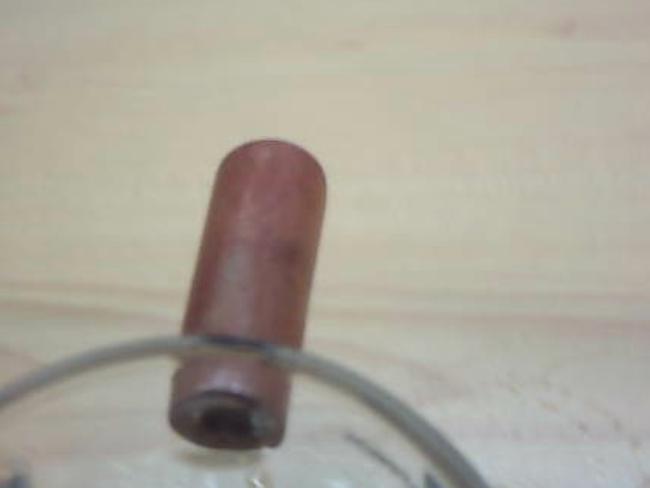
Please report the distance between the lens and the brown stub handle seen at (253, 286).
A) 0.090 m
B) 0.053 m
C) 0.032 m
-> A)
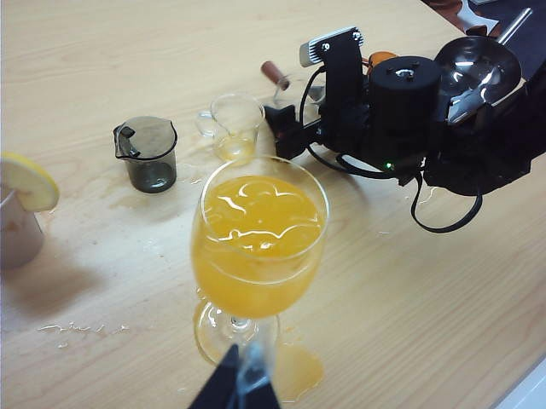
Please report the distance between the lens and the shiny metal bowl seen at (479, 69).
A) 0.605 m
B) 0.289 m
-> A)
